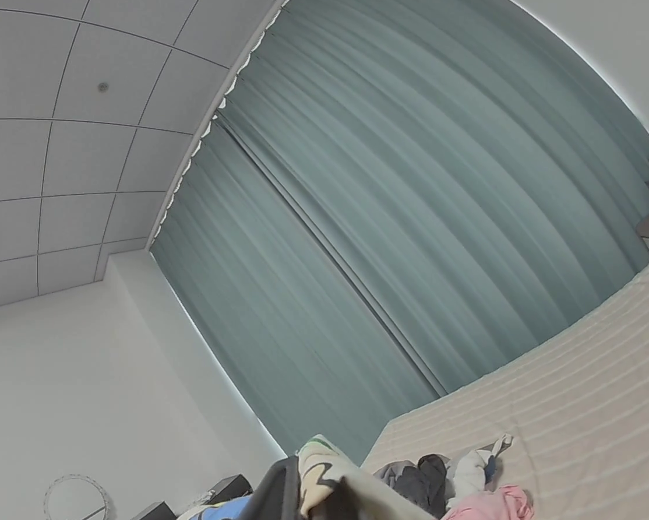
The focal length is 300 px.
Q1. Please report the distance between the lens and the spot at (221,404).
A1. 235cm

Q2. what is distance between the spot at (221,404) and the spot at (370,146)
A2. 232cm

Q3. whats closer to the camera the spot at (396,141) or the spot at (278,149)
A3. the spot at (396,141)

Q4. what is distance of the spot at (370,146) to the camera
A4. 169cm

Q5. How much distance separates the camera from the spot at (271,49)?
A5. 191cm

